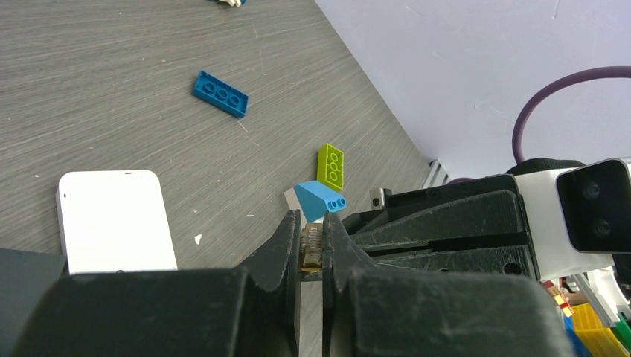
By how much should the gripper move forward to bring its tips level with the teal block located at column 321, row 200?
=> 12.9cm
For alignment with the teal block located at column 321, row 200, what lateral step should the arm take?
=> right 0.9cm
